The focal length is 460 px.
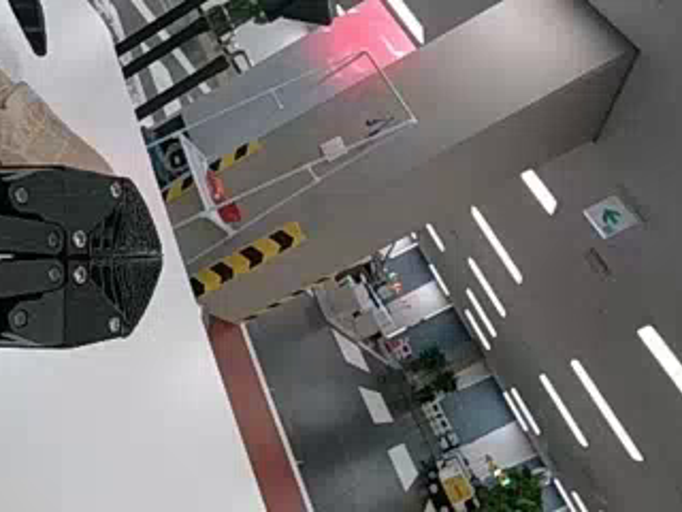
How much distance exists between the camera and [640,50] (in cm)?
233.1

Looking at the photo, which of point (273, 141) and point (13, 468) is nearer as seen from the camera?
point (13, 468)

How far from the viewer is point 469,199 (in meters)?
3.071

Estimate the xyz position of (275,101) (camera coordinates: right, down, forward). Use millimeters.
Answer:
(-393, -926, 2751)

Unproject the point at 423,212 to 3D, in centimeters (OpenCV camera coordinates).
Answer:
(51.0, -27.4, 294.3)

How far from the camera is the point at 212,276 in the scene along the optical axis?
254.9cm

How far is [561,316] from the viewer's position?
562.5 cm

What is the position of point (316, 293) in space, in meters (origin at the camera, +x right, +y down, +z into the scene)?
(-0.392, 0.580, 7.181)

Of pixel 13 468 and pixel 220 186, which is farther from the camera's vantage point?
pixel 220 186

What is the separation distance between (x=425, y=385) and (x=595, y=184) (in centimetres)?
1226.3

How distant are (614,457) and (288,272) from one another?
6066 millimetres

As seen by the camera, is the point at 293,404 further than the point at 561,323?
No

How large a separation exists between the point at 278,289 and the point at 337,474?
1849 mm

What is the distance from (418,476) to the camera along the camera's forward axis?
7.773m

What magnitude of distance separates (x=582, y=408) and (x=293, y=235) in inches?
242.19

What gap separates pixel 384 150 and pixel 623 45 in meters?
1.274

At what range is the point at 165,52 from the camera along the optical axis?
2.475 m

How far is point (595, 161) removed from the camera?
3212 mm

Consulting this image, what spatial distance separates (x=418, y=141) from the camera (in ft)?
8.117

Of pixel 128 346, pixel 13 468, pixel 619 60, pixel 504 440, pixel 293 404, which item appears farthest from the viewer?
pixel 504 440

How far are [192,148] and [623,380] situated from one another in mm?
4700

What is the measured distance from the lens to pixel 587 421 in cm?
692.7

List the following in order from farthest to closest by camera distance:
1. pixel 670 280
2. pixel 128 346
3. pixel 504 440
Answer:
pixel 504 440 > pixel 670 280 > pixel 128 346
